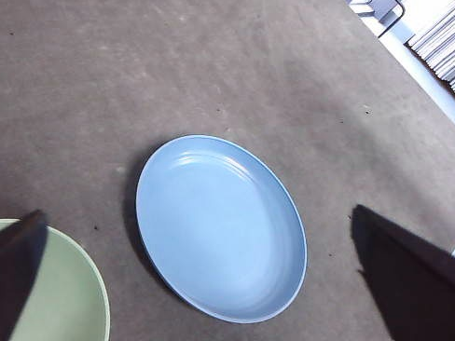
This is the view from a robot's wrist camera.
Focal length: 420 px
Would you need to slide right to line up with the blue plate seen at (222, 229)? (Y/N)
Y

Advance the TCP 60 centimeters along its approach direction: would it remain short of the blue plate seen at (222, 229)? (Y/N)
N

